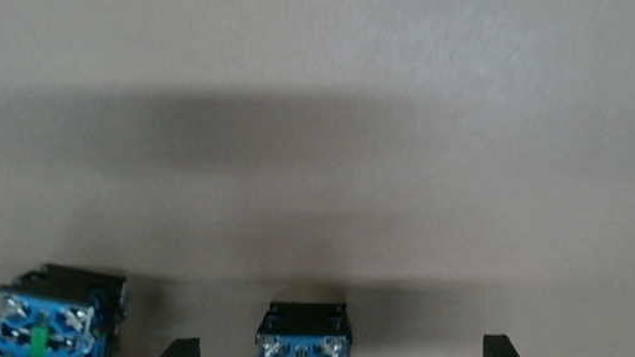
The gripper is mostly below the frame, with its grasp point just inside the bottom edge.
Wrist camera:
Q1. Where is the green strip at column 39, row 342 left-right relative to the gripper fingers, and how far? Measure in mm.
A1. left by 109 mm

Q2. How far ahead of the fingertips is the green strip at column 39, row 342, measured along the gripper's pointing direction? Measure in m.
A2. 0.007 m

